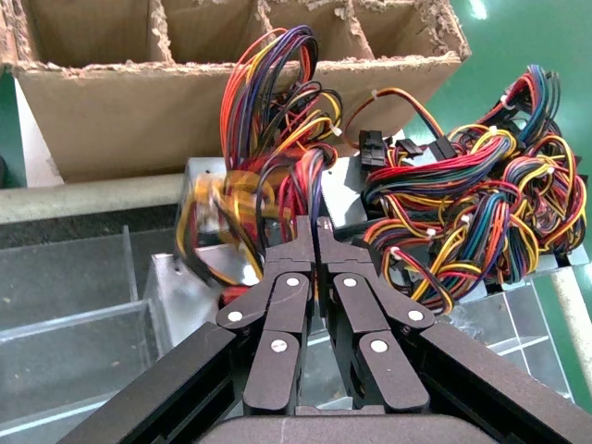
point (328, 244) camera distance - 14.0cm
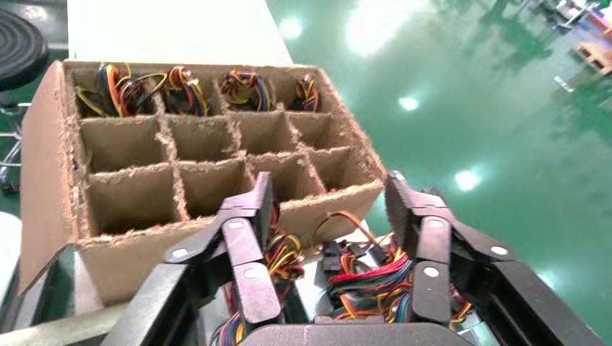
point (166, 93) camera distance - 44.4cm
